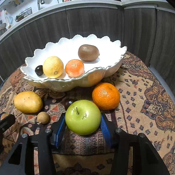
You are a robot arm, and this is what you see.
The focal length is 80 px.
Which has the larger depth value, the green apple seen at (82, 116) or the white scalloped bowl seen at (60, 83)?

It would be the white scalloped bowl.

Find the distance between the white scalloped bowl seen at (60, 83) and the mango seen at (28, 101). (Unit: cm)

Around 8.4 centimeters, point to point.

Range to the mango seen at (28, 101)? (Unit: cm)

12.9 centimeters.

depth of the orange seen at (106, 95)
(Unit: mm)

Roughly 118 millimeters.

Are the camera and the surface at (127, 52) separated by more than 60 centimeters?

nope

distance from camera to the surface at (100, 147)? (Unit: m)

Roughly 0.096 meters.

